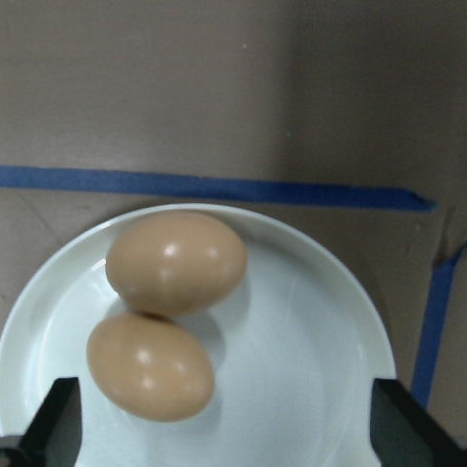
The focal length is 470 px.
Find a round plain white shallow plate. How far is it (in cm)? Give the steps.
Pixel: (297, 343)
Opposite edges: (0, 342), (387, 342)
Span in the image = 387 - 0 = 387 px
True span ~ 17.1 cm
Distance = focal length * true span / span in the image = 470 * 17.1 / 387 = 20.8 cm
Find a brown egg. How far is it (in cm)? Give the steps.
Pixel: (147, 363)
Opposite edges: (89, 336), (210, 396)
Span in the image = sqrt((210 - 89)**2 + (396 - 336)**2) = 135 px
True span ~ 5.7 cm
Distance = focal length * true span / span in the image = 470 * 5.7 / 135 = 19.8 cm
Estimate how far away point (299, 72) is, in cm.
20.0
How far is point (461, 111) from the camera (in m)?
0.201
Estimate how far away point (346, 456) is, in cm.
22.7
